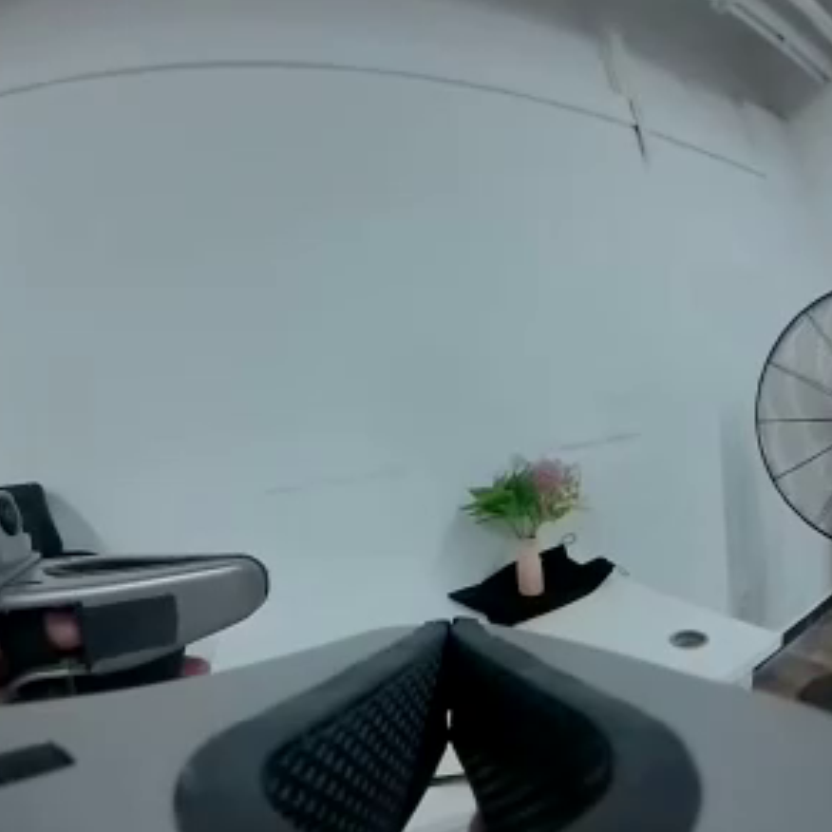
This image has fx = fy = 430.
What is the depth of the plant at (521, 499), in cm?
94.4
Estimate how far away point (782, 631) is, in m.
1.479
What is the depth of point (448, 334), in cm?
101.1
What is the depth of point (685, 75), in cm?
150.0
